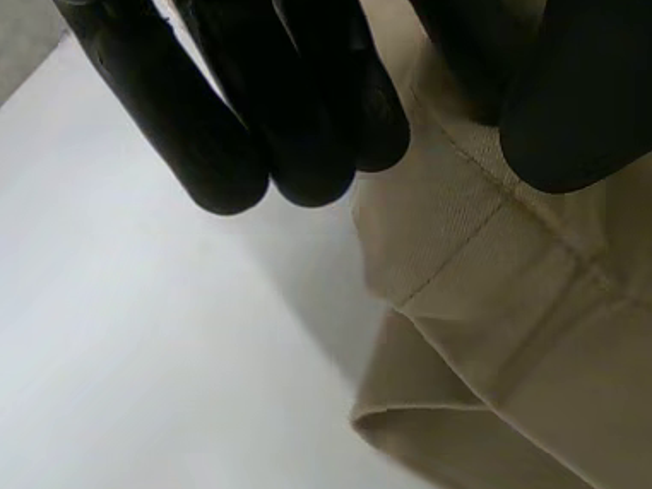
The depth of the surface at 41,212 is 14 in.
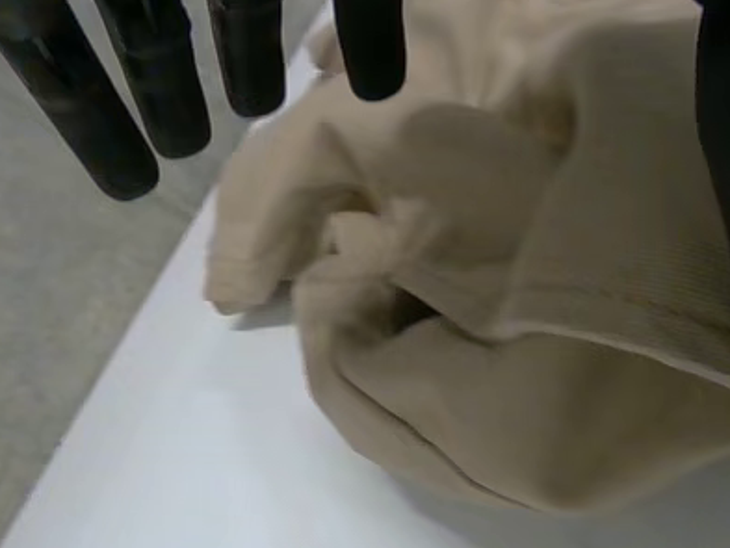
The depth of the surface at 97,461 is 20 in.
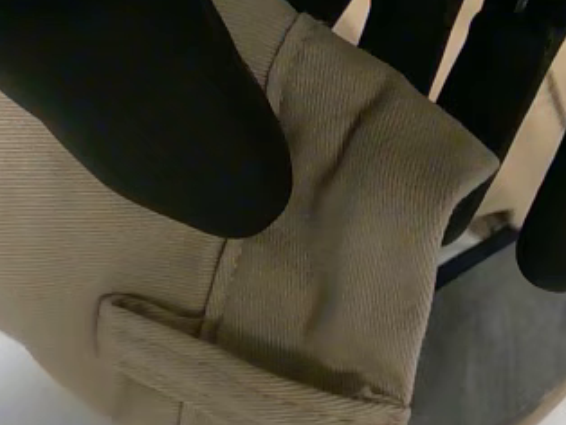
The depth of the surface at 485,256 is 9 in.
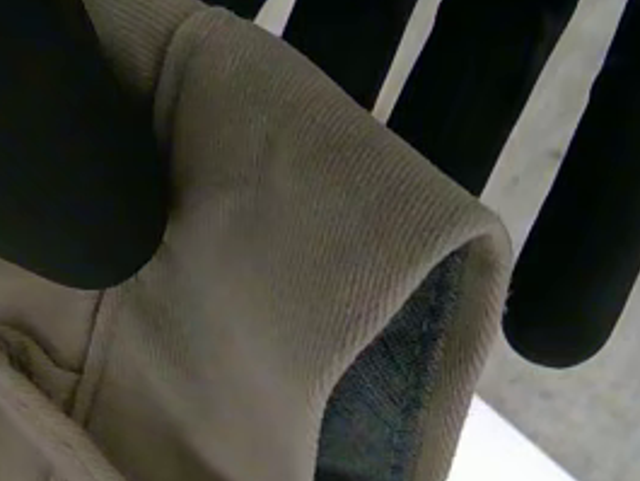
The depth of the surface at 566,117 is 26 in.
